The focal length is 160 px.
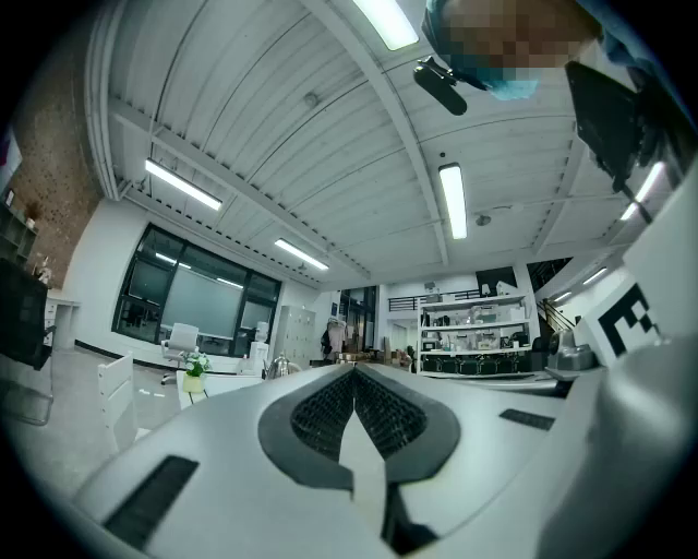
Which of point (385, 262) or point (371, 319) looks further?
point (371, 319)

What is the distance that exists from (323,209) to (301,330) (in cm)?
296.5

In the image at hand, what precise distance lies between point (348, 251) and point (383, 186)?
170.6 cm

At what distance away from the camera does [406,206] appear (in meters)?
2.061

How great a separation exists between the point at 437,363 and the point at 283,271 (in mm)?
4121

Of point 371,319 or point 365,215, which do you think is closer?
point 365,215

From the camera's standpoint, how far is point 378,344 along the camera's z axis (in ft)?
22.422

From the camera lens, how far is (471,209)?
73.41 inches

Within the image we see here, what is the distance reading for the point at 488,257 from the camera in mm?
2814

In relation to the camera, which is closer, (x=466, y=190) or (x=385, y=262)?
(x=466, y=190)

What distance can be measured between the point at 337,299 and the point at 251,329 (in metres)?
3.147

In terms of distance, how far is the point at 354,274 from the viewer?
14.622ft

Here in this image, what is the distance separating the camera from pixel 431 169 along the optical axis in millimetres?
1477

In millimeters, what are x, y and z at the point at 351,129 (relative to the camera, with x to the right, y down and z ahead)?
(-2, -1398, 1192)

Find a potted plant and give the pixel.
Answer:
(194, 376)

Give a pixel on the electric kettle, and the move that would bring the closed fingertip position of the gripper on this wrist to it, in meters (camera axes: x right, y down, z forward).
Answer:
(280, 367), offset (-0.391, 0.410, 0.679)

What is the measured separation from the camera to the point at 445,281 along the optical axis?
7585 millimetres

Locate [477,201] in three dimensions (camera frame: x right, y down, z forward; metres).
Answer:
(1.633, -1.048, 1.718)

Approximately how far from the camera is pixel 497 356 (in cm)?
205.6
